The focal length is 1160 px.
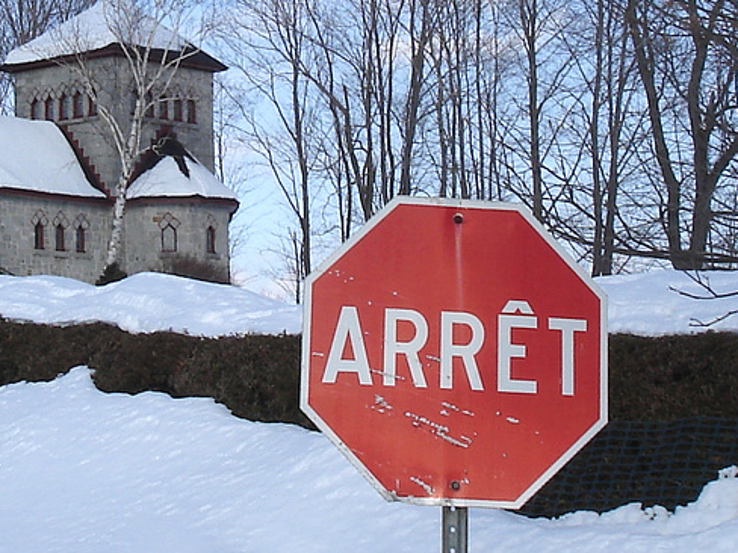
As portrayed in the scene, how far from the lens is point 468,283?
350cm

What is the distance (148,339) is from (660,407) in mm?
6218

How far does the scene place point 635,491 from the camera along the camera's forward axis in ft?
25.8

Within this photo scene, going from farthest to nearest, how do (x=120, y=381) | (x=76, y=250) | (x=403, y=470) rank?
(x=76, y=250)
(x=120, y=381)
(x=403, y=470)

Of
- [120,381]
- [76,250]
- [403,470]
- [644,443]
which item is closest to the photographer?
[403,470]

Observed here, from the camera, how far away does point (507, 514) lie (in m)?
8.16

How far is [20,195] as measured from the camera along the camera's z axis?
1539 inches

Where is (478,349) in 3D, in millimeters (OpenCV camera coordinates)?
(325, 218, 3452)

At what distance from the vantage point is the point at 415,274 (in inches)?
138

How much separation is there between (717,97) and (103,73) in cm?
3646

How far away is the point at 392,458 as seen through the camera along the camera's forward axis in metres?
3.41

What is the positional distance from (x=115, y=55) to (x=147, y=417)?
105ft

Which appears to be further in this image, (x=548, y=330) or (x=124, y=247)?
(x=124, y=247)

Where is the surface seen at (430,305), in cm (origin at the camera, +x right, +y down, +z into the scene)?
(18, 9, 349)

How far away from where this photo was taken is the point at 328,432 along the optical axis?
3407 mm

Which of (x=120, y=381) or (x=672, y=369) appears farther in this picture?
(x=120, y=381)

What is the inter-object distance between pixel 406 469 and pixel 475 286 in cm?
58

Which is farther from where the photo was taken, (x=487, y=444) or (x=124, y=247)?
(x=124, y=247)

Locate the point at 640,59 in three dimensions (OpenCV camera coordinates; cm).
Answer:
(199, -159, 854)

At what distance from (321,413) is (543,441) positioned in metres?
0.67

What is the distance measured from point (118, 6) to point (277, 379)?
103 feet

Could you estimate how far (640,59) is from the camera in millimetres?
8537

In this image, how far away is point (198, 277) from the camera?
37.6 meters
